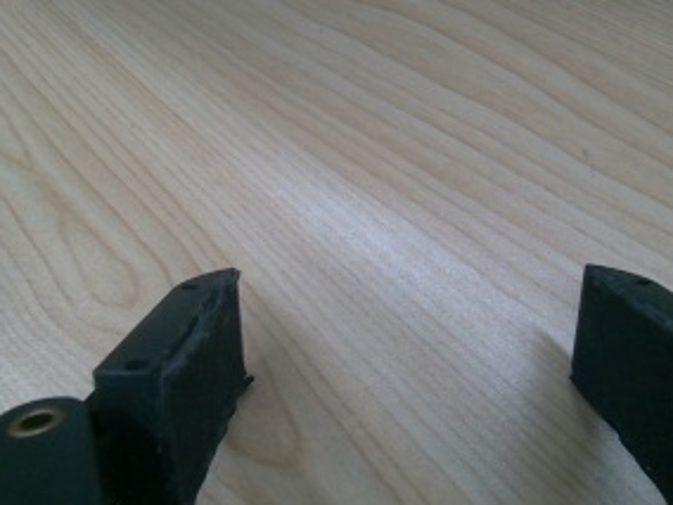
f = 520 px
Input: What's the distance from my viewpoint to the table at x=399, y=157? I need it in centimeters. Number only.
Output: 13.4
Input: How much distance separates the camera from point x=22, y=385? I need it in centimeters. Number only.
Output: 10.7
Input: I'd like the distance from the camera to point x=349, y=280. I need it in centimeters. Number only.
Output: 11.6
